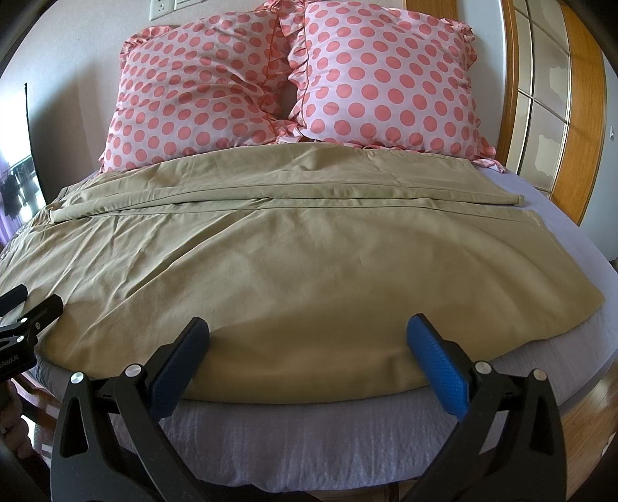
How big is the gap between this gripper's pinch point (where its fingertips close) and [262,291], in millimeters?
32

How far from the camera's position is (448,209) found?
209 mm

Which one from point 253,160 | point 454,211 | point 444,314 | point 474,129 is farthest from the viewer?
point 474,129

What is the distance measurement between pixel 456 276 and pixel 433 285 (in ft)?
0.076

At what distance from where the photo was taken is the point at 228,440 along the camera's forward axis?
72mm

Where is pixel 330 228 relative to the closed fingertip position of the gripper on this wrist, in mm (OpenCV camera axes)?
(16, -55, 57)

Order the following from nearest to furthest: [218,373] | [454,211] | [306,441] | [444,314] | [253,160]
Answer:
[306,441], [218,373], [444,314], [454,211], [253,160]

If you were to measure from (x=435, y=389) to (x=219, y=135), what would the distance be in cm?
46.3

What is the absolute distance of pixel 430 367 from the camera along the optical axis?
3.15 inches

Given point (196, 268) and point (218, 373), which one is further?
point (196, 268)

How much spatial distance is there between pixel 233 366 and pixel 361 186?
0.650ft

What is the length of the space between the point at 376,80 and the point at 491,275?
13.99 inches

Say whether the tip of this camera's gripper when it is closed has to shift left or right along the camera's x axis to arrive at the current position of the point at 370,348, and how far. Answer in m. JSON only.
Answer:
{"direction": "right", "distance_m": 0.028}

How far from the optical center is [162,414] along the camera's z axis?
0.177 feet

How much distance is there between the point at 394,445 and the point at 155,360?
101 mm

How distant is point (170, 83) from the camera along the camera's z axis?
352mm

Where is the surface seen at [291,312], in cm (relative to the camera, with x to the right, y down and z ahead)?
(-0.9, 3.2, 12.3)

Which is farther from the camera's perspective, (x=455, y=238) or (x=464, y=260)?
(x=455, y=238)

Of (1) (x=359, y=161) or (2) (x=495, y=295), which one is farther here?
(1) (x=359, y=161)

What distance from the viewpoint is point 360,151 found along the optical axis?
0.348 meters

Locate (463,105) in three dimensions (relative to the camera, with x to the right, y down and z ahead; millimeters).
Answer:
(298, -283, 322)

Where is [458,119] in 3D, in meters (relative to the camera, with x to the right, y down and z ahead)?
(0.280, -0.247, 0.330)

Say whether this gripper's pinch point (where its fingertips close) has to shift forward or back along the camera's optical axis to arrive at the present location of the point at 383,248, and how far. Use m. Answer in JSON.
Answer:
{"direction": "forward", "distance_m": 0.036}

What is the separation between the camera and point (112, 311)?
112 mm

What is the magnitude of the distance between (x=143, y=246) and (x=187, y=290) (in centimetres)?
8.4

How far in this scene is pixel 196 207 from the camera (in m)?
0.220

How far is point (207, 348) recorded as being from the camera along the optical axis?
10.3 cm
